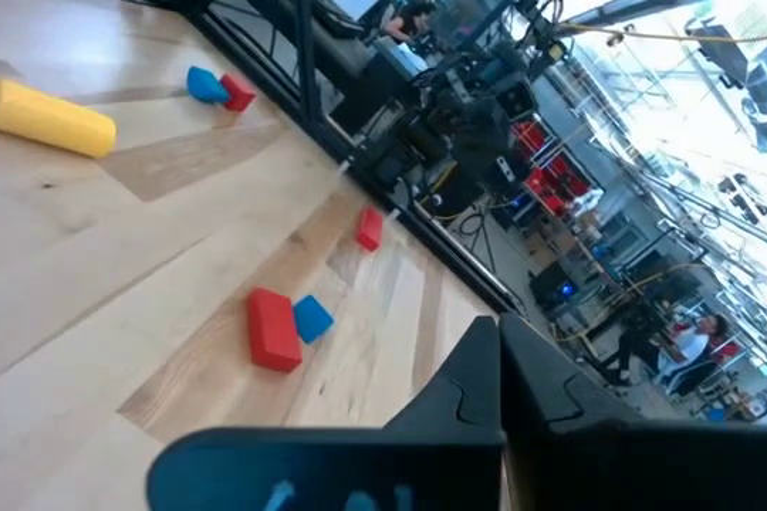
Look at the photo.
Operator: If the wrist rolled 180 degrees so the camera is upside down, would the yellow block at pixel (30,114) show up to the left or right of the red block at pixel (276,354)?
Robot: right
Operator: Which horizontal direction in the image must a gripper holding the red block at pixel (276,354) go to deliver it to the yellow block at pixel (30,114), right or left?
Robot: left
